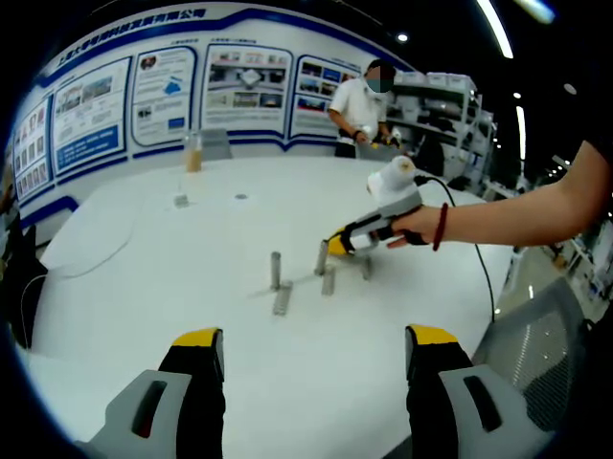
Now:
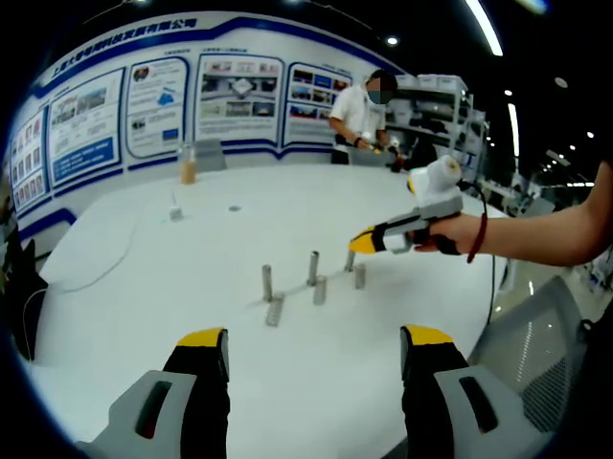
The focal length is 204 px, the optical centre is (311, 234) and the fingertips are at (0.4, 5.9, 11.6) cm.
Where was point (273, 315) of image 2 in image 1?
[281, 304]
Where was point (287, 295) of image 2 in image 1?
[295, 284]
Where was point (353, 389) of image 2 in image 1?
[358, 384]
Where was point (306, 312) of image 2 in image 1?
[314, 302]
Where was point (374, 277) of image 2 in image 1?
[381, 268]
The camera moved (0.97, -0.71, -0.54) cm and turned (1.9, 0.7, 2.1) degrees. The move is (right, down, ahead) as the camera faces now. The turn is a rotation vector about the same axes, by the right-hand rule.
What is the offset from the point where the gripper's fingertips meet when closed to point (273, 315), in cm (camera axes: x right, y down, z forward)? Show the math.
In image 1: (281, 304)
Lens distortion: small
Without the rotation = (281, 304) rotated by (-1.9, -0.7, -2.1) degrees = (281, 313)
Shift in x = 281 - 273 = 8 px, too small to triangulate
Depth by eye ≈ 24.8 cm
Right of the camera ≈ -4.9 cm
Down from the camera ≈ 10.5 cm
Offset = (right, down, depth) - fingertips = (-4.9, 10.5, 24.8) - (0.4, 5.9, 11.6) = (-5.3, 4.6, 13.2) cm
Would closing now pinch that exact spot? no
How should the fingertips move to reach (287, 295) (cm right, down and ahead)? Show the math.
In image 1: (295, 284)
Lens distortion: small
Without the rotation = (295, 284) rotated by (-1.9, -0.7, -2.1) degrees = (294, 292)
Shift in x = 294 - 287 = 7 px, too small to triangulate
Depth by eye ≈ 28.5 cm
Right of the camera ≈ -3.4 cm
Down from the camera ≈ 8.9 cm
Offset = (right, down, depth) - fingertips = (-3.4, 8.9, 28.5) - (0.4, 5.9, 11.6) = (-3.8, 3.0, 16.9) cm
Would closing now pinch that exact spot? no
